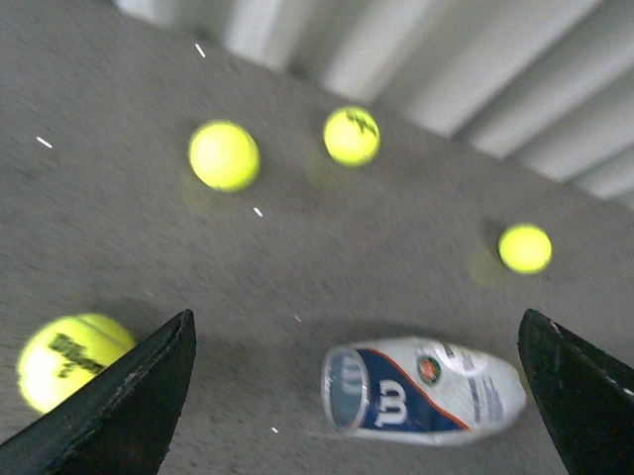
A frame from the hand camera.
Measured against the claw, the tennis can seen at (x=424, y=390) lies right.
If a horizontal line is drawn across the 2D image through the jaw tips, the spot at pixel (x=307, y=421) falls below it.
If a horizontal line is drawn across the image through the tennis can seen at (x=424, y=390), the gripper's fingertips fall above it.
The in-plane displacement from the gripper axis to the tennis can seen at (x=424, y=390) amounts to 8.4 cm to the right and 21.0 cm down.
